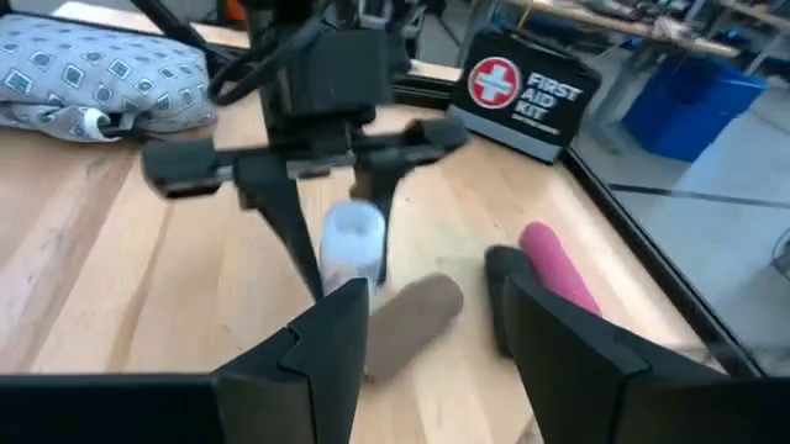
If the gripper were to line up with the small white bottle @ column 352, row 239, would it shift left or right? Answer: left
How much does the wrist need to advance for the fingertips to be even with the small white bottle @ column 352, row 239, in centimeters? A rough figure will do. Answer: 6
